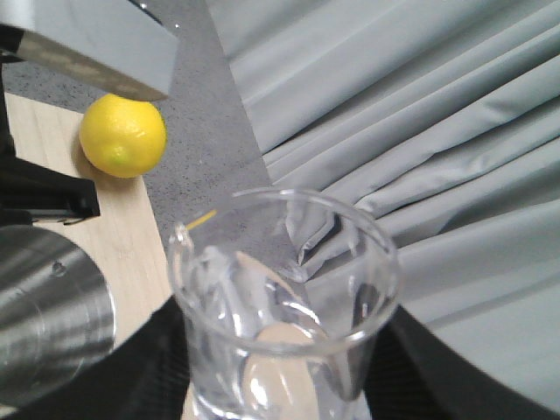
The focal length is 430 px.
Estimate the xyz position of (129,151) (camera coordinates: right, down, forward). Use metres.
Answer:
(-0.117, -0.037, 0.327)

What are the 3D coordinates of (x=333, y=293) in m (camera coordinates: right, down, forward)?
(0.018, 0.033, 0.151)

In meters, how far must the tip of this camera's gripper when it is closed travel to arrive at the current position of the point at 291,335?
0.028

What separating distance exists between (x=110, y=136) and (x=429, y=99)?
45.0cm

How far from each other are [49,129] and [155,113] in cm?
8.0

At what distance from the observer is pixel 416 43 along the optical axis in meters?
0.648

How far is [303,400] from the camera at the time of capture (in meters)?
0.103

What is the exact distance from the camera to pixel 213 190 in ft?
1.809

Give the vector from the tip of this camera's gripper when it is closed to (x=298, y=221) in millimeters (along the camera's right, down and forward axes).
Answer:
(4, -25, 12)

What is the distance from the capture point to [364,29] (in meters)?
0.673

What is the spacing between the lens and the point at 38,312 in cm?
12.3

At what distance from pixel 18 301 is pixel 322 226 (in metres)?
0.087

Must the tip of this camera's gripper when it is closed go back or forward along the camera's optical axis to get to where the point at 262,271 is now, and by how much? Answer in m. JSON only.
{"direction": "forward", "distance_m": 0.040}

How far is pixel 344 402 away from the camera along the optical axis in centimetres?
11.0

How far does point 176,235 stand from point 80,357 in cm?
5.0

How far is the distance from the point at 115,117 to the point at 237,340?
283mm

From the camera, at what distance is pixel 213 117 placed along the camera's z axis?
2.111 ft

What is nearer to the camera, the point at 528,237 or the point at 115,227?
the point at 115,227

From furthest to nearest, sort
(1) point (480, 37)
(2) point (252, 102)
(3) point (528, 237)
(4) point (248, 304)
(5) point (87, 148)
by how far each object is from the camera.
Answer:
(2) point (252, 102) > (1) point (480, 37) > (3) point (528, 237) > (5) point (87, 148) > (4) point (248, 304)

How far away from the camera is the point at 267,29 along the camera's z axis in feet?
2.547

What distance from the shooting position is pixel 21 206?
6.77 inches

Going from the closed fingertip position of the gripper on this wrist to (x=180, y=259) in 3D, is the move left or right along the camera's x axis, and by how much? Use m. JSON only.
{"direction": "left", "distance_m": 0.025}

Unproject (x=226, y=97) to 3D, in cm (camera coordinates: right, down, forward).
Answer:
(-9.5, -17.3, 71.8)

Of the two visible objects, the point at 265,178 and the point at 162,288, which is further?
the point at 265,178

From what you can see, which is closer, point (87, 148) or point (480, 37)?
point (87, 148)

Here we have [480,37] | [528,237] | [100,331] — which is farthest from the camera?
[480,37]

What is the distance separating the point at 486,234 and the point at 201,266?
1.777 ft
